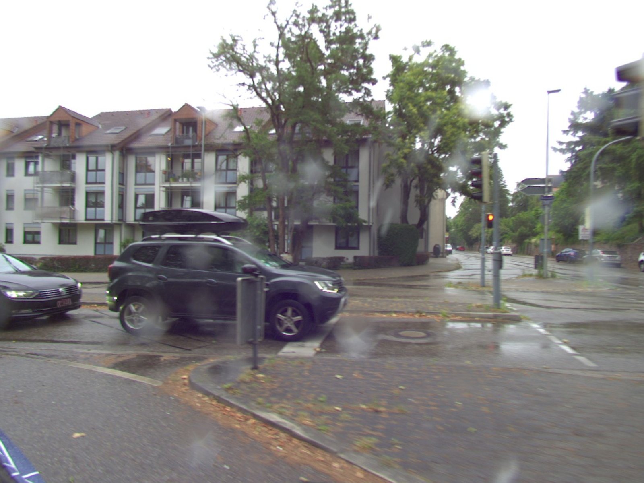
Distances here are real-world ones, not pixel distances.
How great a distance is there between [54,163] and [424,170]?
28.8 metres

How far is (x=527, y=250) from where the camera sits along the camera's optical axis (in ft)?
223

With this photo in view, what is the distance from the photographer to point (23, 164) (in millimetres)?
32660

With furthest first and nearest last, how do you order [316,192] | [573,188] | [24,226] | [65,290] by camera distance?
[573,188] > [24,226] > [316,192] > [65,290]

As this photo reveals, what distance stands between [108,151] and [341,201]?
18.9 metres

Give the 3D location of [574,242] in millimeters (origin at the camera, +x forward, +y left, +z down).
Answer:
(48614, -30231, 89)

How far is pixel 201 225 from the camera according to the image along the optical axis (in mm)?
7104

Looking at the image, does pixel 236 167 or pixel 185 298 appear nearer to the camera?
pixel 185 298

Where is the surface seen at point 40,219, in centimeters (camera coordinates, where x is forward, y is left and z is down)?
(3110, 2203, -164)

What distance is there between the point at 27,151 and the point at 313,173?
83.0ft

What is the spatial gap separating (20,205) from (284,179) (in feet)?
83.3

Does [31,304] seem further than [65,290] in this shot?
No

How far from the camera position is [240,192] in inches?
1131

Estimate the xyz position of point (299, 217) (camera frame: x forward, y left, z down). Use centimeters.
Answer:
(2469, 138, -142)

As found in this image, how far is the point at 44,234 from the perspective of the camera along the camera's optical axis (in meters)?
32.1

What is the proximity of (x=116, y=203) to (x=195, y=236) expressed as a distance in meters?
25.6

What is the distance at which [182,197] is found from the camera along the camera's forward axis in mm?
31175

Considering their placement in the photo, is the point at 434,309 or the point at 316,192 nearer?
the point at 434,309

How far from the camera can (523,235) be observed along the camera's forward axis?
69.2 metres

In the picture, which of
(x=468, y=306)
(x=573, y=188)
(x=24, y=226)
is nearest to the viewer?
(x=468, y=306)

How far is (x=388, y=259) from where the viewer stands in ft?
84.1

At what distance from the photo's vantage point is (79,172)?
30384 mm

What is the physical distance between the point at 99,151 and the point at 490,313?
100.0 ft
